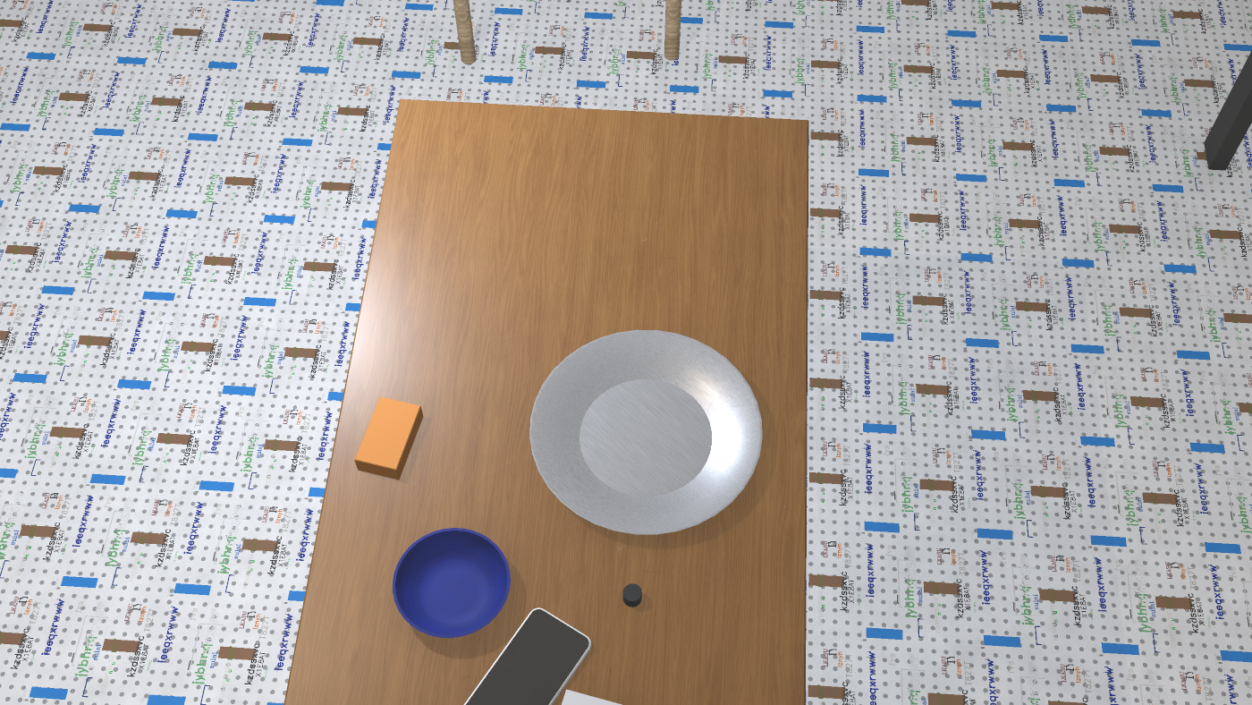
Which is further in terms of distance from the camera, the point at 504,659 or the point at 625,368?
the point at 625,368

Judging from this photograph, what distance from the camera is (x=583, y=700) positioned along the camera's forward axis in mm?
1428

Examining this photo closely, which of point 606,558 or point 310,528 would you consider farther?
point 310,528

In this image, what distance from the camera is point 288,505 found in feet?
7.572

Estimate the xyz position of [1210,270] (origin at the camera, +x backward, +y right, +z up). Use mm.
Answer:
(-2537, 995, 139)

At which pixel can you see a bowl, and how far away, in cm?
[451, 582], 153.9 cm

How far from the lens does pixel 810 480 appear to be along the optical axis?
233.0 cm

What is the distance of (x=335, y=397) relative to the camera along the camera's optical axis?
240.8 centimetres

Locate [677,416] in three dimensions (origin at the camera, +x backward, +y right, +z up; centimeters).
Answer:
(-164.1, 5.7, -7.0)

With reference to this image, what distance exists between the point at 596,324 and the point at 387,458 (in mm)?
289

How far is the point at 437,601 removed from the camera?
1528mm

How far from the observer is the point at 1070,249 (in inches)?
100.80

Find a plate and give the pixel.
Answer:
(646, 432)

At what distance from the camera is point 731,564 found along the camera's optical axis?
1553mm

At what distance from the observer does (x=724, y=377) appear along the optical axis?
1650mm

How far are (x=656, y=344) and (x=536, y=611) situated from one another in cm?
33.8

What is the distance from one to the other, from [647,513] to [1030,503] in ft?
3.136

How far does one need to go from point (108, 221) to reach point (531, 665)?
147.0 centimetres

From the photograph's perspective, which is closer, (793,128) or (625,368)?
(625,368)
